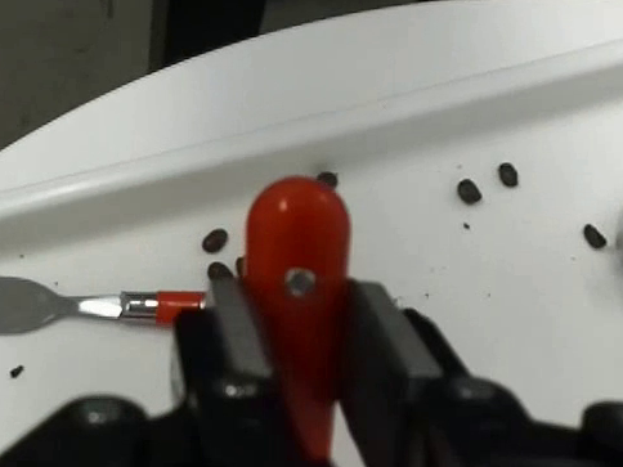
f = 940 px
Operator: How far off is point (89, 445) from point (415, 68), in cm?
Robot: 37
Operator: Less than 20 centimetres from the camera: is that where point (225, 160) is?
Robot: no
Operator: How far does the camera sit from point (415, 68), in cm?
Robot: 46
